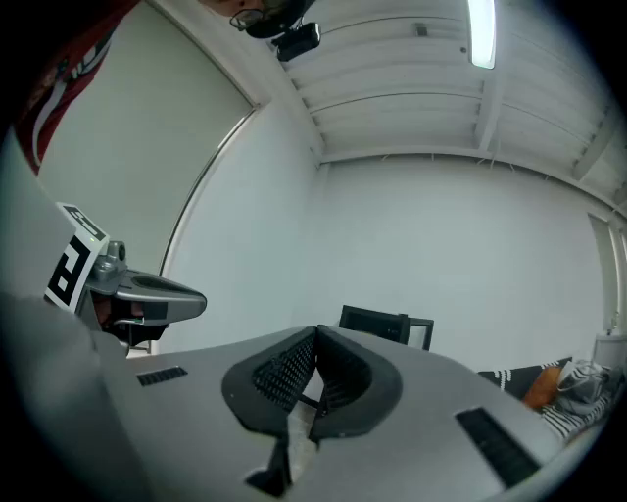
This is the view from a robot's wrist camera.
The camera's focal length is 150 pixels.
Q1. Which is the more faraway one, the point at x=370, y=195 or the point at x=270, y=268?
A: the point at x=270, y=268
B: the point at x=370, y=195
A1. B

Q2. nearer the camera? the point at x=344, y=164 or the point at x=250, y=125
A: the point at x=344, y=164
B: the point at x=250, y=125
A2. B

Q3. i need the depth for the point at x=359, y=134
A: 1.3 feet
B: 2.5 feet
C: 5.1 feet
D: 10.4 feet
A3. C

